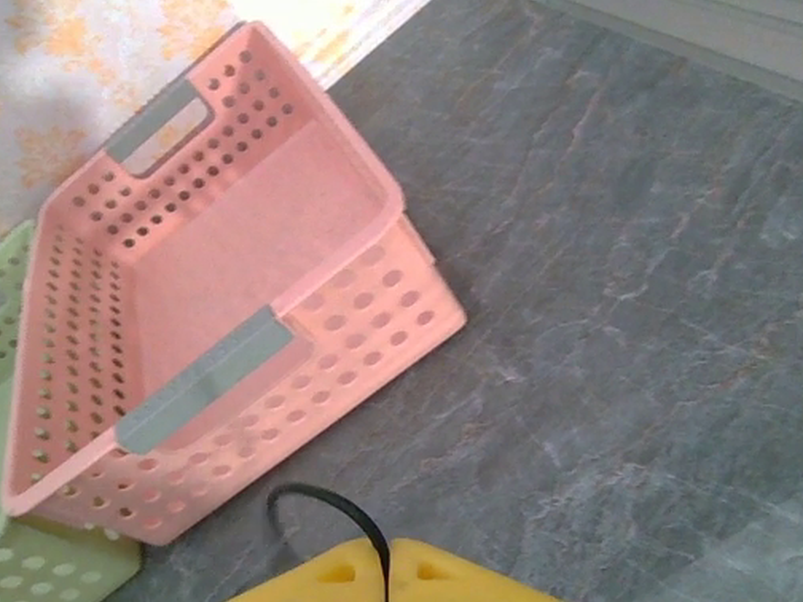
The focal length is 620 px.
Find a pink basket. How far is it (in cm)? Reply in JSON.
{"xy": [227, 293], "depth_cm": 40.6}
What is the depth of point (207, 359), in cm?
23.4
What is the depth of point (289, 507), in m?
0.289
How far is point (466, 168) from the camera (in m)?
0.353
